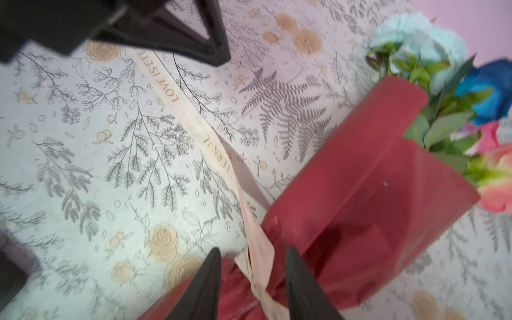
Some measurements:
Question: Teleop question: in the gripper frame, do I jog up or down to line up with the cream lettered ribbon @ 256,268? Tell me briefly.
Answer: It's down.

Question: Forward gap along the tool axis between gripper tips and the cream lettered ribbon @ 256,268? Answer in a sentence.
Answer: In the pointing direction, the distance still to close between the jaws and the cream lettered ribbon @ 256,268 is 0.020 metres.

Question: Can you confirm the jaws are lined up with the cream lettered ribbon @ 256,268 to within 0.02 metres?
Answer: No

